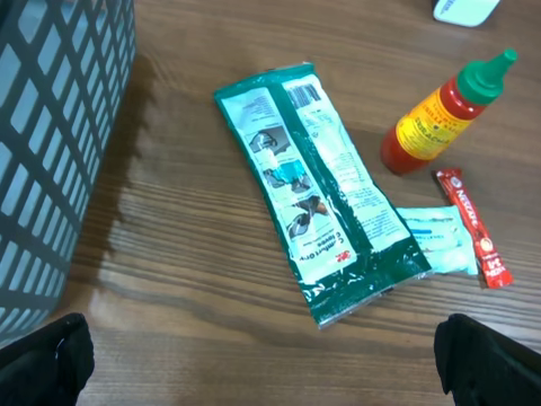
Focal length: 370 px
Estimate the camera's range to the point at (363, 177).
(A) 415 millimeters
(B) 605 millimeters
A
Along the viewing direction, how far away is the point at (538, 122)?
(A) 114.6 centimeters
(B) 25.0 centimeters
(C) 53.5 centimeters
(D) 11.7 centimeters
C
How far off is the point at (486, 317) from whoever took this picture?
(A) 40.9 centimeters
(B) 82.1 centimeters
A
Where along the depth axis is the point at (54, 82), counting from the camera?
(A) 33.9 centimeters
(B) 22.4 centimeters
B
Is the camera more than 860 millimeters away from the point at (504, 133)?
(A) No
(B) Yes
A
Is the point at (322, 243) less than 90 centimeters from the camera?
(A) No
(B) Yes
B
